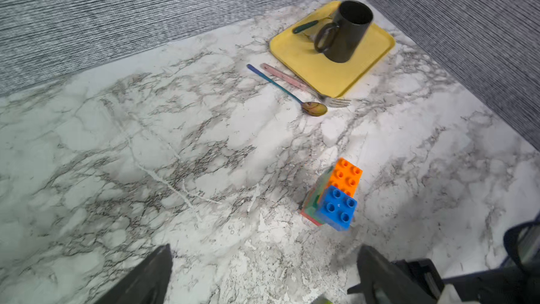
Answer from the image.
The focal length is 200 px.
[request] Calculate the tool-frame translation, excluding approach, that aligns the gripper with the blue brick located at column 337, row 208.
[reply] right by 79 millimetres / down by 64 millimetres
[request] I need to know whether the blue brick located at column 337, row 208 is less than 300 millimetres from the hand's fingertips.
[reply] yes
